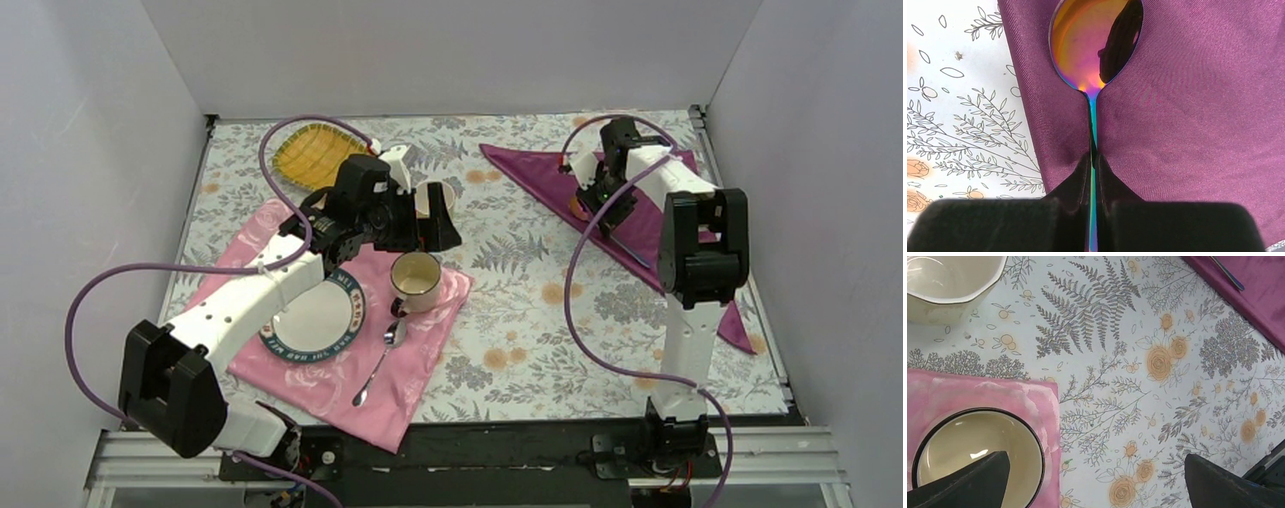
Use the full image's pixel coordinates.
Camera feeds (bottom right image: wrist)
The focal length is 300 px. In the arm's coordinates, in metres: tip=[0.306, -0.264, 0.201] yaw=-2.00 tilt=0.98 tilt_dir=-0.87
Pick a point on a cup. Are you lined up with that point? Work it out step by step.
Cup: at (950, 451)
Where the gripper would land if lowered vertically: (1027, 443)
Gap right in the picture ≈ -0.048 m
Gap up in the picture ≈ -0.011 m
Picture right, in the arm's axes = (cos(yaw), sin(yaw)) = (cos(-2.00), sin(-2.00)) = (-0.416, -0.909)
Picture up, in the arm's axes = (-sin(yaw), cos(yaw)) = (0.909, -0.416)
Move = gap right × picture right + gap up × picture up = -0.048 × (-0.416, -0.909) + (-0.011) × (0.909, -0.416) = (0.010, 0.048) m
Goal = tip + move = (0.306, -0.264) + (0.010, 0.048) = (0.316, -0.216) m
Distance to move = √(0.010² + 0.048²) = 0.049 m
Lined up (within 0.02 m)? 0.049 ≥ 0.02, so no
